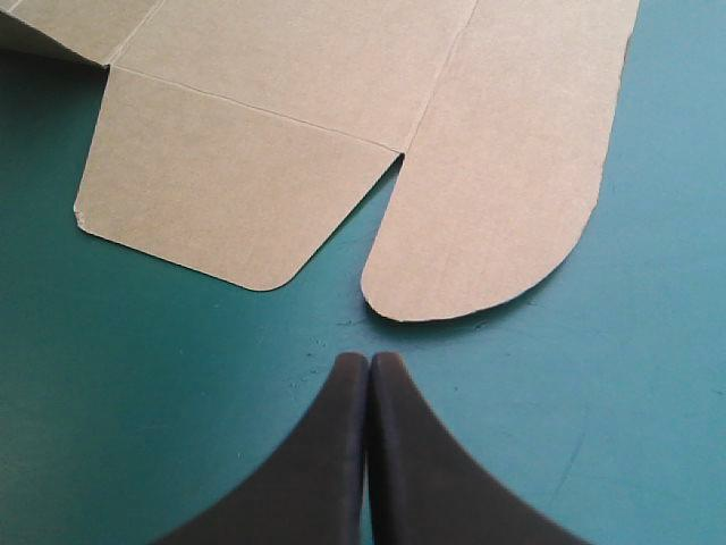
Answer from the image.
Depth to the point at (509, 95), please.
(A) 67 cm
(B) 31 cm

B

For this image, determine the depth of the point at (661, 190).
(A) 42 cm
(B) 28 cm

B

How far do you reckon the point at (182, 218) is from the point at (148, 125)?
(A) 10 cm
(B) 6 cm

B

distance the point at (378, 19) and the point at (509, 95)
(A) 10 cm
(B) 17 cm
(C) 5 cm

A

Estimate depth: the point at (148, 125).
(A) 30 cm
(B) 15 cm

A

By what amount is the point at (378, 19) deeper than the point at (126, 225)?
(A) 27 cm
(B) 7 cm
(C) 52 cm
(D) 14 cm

B

